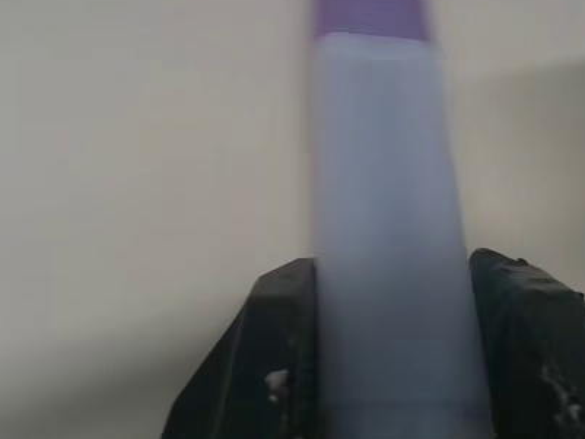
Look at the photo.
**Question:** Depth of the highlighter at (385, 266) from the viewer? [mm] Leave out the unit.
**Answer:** 87

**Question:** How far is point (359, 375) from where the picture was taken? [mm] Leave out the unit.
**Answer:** 79

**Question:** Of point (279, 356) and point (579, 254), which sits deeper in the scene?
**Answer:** point (579, 254)

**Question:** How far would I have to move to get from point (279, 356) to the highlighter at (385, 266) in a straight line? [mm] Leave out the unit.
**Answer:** 27

